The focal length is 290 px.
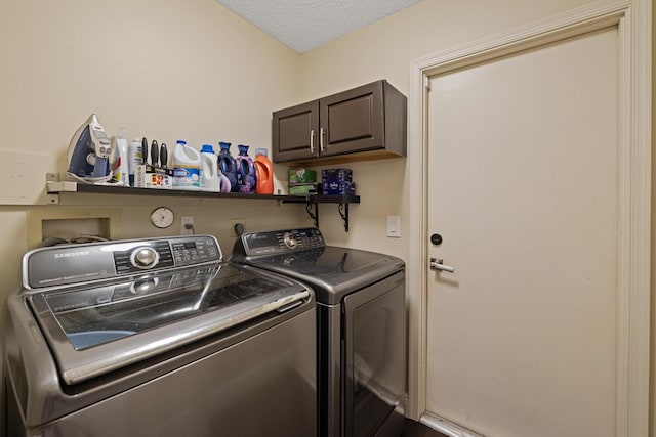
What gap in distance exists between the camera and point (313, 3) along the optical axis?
1731 mm

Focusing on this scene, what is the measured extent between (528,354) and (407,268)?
736 millimetres

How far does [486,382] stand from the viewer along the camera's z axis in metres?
1.63

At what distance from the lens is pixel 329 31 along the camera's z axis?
2.01 m

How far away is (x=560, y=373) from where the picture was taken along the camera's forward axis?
143 centimetres

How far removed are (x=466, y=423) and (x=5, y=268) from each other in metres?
2.35

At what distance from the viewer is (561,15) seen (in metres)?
1.34

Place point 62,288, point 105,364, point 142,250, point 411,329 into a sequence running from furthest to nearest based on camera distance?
point 411,329, point 142,250, point 62,288, point 105,364

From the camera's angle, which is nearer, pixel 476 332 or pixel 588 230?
pixel 588 230

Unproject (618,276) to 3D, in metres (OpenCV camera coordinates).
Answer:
(1.26, 0.25, 1.26)

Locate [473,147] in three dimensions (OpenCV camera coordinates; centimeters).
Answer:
(82, -40, 164)

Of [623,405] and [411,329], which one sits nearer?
[623,405]

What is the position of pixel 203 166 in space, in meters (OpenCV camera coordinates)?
(-0.65, -0.27, 1.51)

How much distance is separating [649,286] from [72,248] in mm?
2275

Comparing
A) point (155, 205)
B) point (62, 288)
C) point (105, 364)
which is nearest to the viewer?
point (105, 364)

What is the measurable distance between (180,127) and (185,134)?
1.6 inches

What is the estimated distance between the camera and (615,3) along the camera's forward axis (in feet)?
4.01

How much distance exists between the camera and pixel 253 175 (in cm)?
183

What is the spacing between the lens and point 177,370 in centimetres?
73

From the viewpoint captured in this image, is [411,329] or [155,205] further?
[411,329]

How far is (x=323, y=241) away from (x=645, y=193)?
162 cm

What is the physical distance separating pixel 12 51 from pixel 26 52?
38 millimetres

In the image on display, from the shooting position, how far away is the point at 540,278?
57.7 inches
